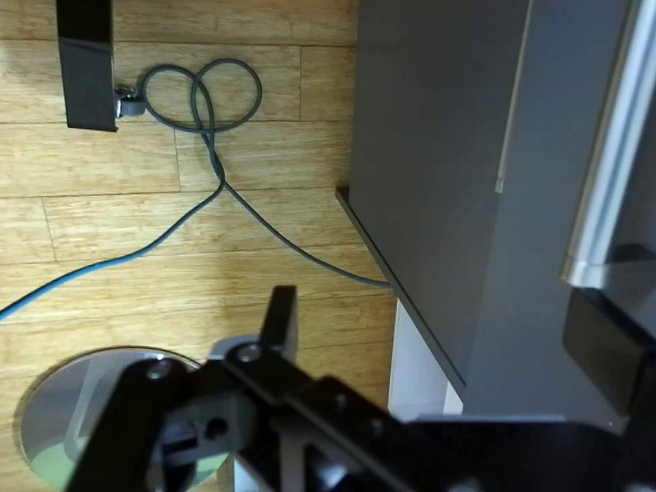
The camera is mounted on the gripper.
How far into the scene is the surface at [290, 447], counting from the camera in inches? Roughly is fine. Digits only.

4

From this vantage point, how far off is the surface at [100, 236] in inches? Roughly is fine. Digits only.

39

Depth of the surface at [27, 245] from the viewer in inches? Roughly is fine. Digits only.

38

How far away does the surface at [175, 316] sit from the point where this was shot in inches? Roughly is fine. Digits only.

43

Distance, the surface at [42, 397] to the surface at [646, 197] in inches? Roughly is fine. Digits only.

49

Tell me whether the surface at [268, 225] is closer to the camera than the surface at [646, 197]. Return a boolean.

false

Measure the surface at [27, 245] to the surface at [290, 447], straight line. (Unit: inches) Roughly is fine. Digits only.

41

